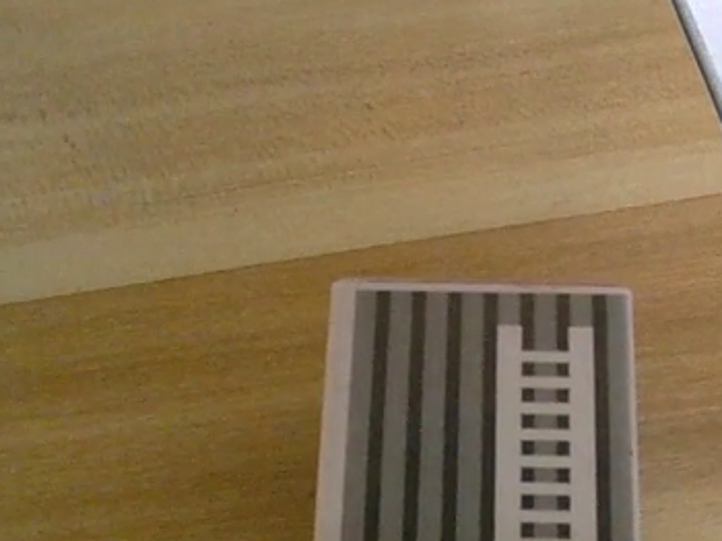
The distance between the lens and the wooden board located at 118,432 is 4 inches.
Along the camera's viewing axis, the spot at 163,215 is 5 inches out.
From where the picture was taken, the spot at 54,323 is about 4 inches away.
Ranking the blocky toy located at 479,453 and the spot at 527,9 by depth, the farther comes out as the spot at 527,9.
